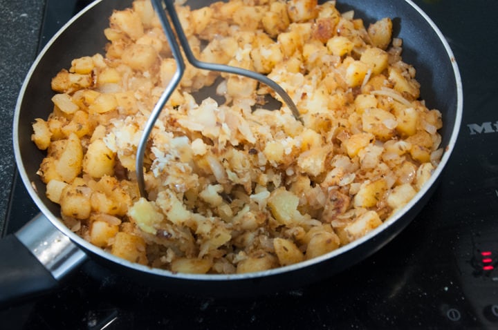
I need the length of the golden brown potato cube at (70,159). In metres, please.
About 0.029 m
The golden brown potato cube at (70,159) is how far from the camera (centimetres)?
About 45.7 cm
